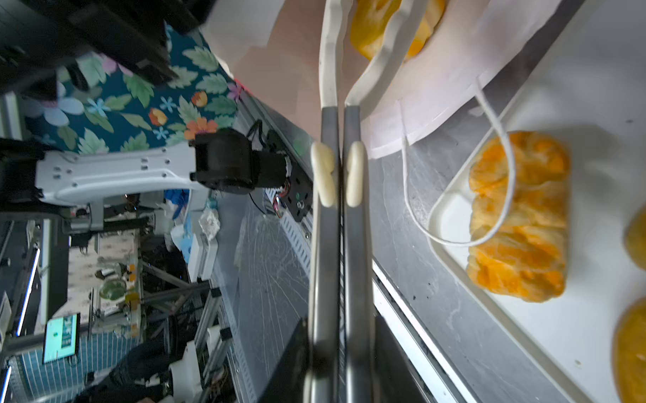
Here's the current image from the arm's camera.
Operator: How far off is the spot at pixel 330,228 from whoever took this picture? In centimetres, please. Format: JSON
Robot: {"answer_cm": 8.3}
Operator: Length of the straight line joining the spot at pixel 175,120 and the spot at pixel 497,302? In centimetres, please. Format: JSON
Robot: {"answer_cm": 73.9}
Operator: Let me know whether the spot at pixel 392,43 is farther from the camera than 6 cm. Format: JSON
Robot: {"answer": true}
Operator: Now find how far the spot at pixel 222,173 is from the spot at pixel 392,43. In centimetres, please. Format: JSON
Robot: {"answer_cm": 30.6}
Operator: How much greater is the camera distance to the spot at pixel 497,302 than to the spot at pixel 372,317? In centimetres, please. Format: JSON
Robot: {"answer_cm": 12.1}
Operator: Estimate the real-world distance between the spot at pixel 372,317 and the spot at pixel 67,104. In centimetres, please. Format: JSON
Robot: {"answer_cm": 73.7}
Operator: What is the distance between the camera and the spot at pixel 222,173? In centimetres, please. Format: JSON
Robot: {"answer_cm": 35.3}
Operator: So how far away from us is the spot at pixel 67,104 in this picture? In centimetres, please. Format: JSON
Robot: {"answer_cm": 52.4}
